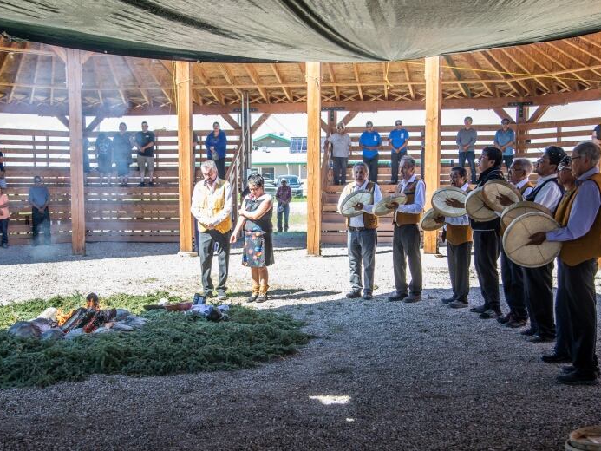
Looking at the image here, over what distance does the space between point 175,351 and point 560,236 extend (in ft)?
9.42

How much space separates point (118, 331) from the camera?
5.15 m

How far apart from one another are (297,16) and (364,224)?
14.3ft

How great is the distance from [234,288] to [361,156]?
9.99 metres

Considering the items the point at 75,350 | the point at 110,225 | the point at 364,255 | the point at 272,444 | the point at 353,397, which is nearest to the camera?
the point at 272,444

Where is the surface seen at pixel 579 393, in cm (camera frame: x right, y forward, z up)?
(175, 373, -105)

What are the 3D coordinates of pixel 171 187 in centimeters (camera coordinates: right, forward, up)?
(-335, 1569, 98)

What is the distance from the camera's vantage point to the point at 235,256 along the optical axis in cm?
1145

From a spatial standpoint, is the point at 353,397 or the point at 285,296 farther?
the point at 285,296

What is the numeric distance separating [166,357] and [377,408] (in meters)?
1.78

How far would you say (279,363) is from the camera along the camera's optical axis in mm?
4625

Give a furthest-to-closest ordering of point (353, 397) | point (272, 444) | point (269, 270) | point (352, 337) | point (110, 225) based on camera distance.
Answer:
point (110, 225) → point (269, 270) → point (352, 337) → point (353, 397) → point (272, 444)

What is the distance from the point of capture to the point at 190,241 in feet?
37.6

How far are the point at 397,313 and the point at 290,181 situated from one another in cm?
2999

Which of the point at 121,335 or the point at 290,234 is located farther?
the point at 290,234

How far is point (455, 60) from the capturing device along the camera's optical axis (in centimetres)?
1534

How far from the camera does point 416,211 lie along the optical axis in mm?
6619

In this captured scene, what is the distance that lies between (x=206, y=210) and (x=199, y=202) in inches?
4.9

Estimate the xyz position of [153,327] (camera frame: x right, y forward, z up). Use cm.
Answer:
(-129, 533, -90)

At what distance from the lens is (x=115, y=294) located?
299 inches

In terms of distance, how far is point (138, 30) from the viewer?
10.4 ft

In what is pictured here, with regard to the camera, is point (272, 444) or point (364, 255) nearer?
point (272, 444)

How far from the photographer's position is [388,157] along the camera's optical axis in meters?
17.4
